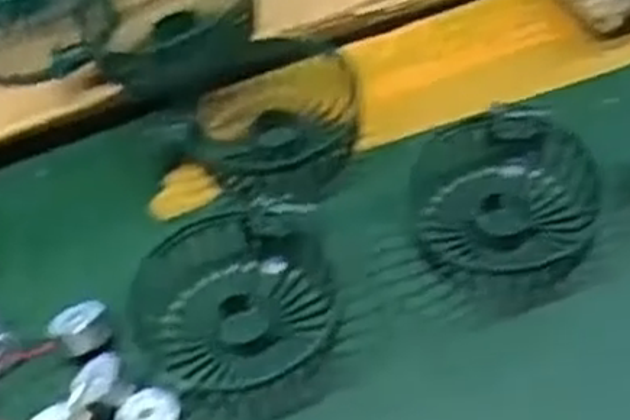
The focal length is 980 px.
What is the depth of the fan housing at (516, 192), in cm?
45.1
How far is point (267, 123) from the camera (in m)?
0.48
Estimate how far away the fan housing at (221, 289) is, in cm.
42.9
